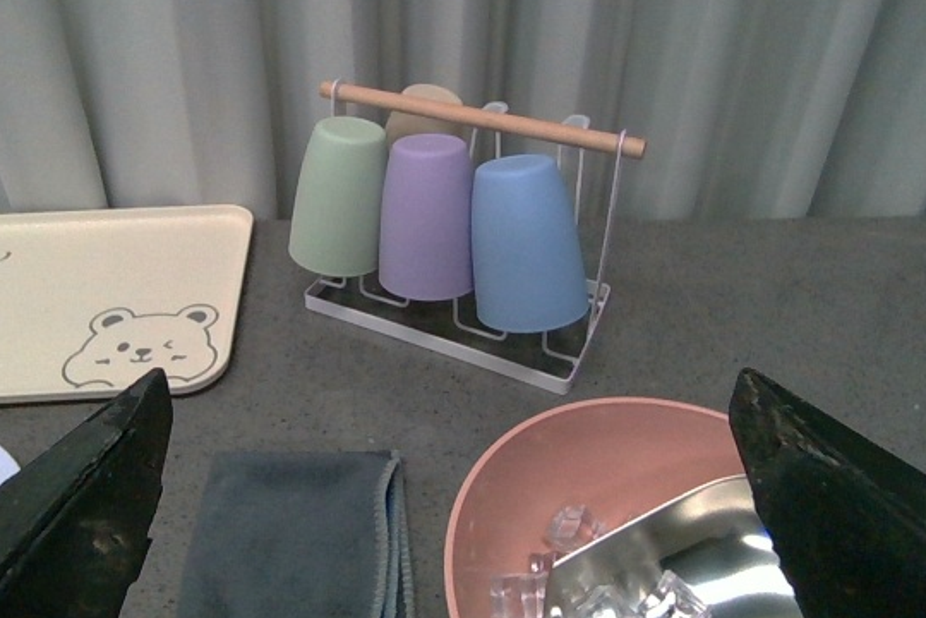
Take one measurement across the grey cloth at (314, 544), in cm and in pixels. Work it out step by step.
Real size ≈ 12.5 cm
Edges: (191, 544), (408, 544)
Apparent size = 408 - 191 = 217 px
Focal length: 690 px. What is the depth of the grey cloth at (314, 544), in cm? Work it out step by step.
Distance from the camera = focal length * real size / apparent size = 690 * 12.5 / 217 = 39.7 cm
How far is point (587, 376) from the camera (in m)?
0.52
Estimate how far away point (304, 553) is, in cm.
38.1
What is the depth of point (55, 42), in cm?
64.0
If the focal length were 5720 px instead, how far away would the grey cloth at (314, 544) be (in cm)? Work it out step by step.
Distance from the camera = focal length * real size / apparent size = 5720 * 12.5 / 217 = 329.5 cm
